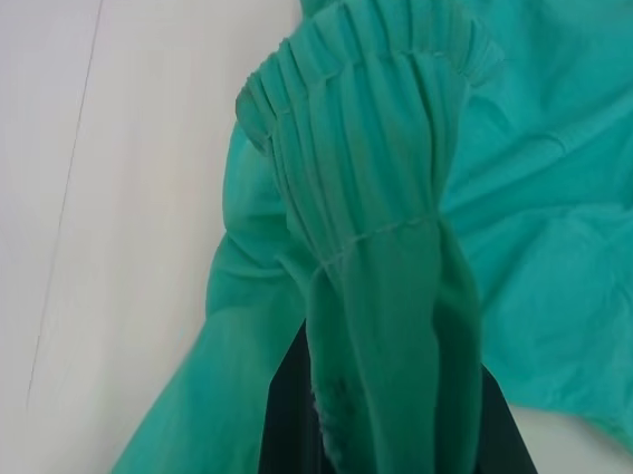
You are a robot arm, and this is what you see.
What's the distance to point (x=629, y=472) from the camera position? Reply in plain English.
Roughly 17.5 cm from the viewpoint.
Is point (x=517, y=441) farther from the camera than point (x=596, y=193), or is it the other way around? Reply in plain English.
Point (x=596, y=193) lies farther out.
Point (x=192, y=240) — depth? Reply in plain English.
I'd say 23.4 cm.
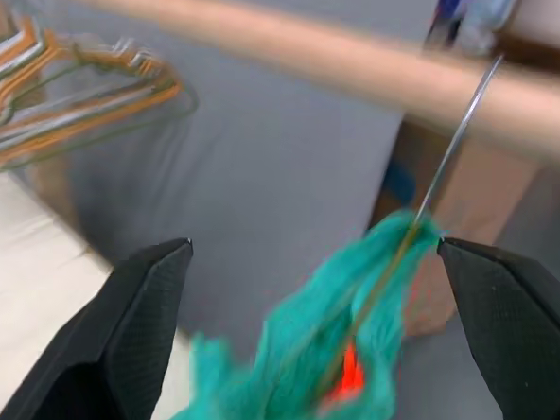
What's the distance to point (x=71, y=332) from the camera position? Reply in plain English.
Roughly 6.3 cm from the viewpoint.
Is point (x=148, y=308) farther from the camera than point (x=29, y=18), or is it the other way around? Reply in plain English.
Point (x=29, y=18) lies farther out.
Point (x=524, y=375) — depth? Reply in plain English.
I'd say 7.1 cm.
